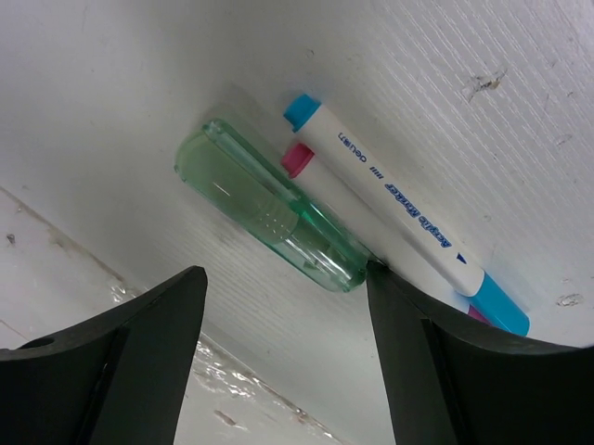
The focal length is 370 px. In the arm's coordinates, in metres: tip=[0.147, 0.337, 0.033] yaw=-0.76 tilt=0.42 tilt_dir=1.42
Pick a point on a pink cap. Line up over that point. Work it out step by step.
Pink cap: at (298, 157)
Going straight down, the gripper lands at: (292, 258)
Offset right in the picture ≈ 0.005 m
Offset up in the picture ≈ 0.049 m
Picture right, in the arm's axes = (cos(yaw), sin(yaw)) = (cos(-0.76), sin(-0.76)) = (0.725, -0.689)
Picture up, in the arm's axes = (-sin(yaw), cos(yaw)) = (0.689, 0.725)
Move = offset right * picture right + offset up * picture up = 0.005 * (0.725, -0.689) + 0.049 * (0.689, 0.725) = (0.037, 0.032) m
Target = tip + move = (0.147, 0.337) + (0.037, 0.032) = (0.184, 0.369) m
Distance to move = sqrt(0.037^2 + 0.032^2) = 0.049 m
Lined up to begin with (within 0.02 m)? 0.049 >= 0.02, so no
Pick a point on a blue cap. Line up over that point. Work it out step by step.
Blue cap: at (302, 108)
Going straight down, the gripper lands at: (292, 258)
Offset right in the picture ≈ 0.007 m
Offset up in the picture ≈ 0.065 m
Picture right, in the arm's axes = (cos(yaw), sin(yaw)) = (cos(-0.76), sin(-0.76)) = (0.725, -0.689)
Picture up, in the arm's axes = (-sin(yaw), cos(yaw)) = (0.689, 0.725)
Move = offset right * picture right + offset up * picture up = 0.007 * (0.725, -0.689) + 0.065 * (0.689, 0.725) = (0.050, 0.042) m
Target = tip + move = (0.147, 0.337) + (0.050, 0.042) = (0.197, 0.379) m
Distance to move = sqrt(0.050^2 + 0.042^2) = 0.065 m
Lined up to begin with (within 0.02 m)? 0.065 >= 0.02, so no
